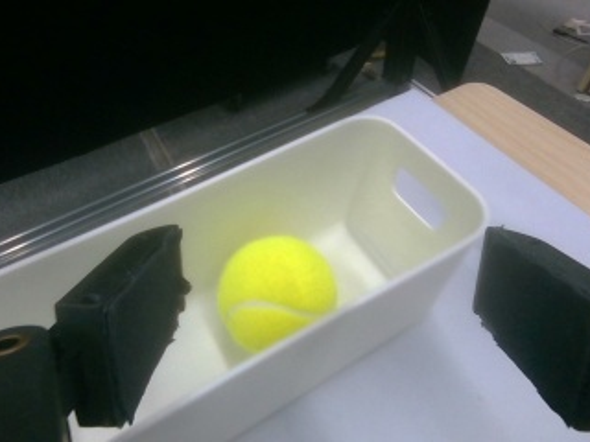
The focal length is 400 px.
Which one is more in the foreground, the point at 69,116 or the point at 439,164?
the point at 439,164

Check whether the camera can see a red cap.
no

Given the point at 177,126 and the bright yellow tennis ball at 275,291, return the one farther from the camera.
the point at 177,126

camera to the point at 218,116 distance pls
138.7 centimetres

